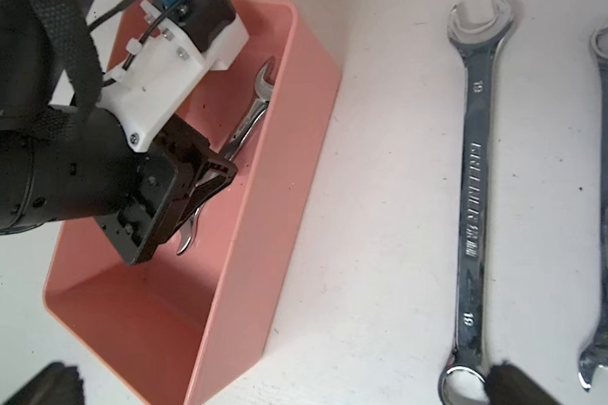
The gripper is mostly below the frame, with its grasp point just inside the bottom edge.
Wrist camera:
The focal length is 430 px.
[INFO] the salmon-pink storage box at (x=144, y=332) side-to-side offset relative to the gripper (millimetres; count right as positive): -95
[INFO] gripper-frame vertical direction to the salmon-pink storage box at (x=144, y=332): down
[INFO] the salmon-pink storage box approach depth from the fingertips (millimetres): 163
